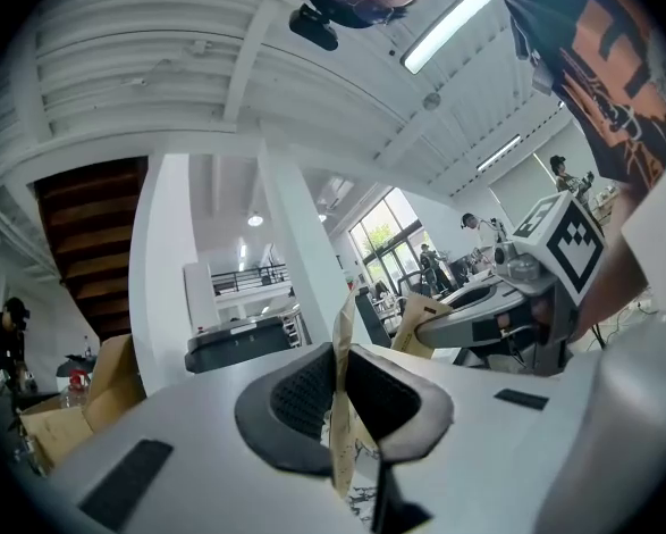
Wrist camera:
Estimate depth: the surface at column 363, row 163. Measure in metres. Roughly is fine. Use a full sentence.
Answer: The surface at column 363, row 163 has a depth from the camera of 1.81 metres.
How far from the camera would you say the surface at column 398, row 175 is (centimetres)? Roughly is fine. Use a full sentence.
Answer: Looking through the camera, the surface at column 398, row 175 is about 235 centimetres away.
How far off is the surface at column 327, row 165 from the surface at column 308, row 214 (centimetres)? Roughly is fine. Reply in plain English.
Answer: Straight-line distance, the surface at column 308, row 214 to the surface at column 327, row 165: 99 centimetres.
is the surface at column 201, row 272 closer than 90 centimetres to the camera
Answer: Nope.
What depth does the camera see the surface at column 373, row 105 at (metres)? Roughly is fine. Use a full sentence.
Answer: From the lens, the surface at column 373, row 105 is about 1.28 metres away.
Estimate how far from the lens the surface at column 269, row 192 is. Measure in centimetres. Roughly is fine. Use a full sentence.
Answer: Measured from the camera, the surface at column 269, row 192 is 106 centimetres away.
